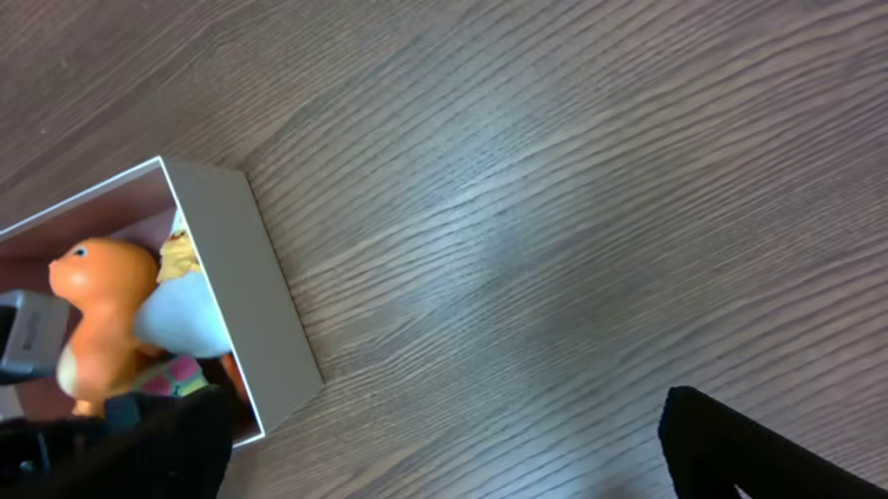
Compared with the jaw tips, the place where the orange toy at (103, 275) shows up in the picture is higher.
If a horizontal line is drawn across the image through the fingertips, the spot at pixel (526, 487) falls below it.
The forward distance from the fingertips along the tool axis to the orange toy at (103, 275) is 22 cm.
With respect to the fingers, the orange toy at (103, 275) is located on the left.
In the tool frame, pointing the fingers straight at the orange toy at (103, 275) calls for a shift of 25 cm left and 9 cm down.
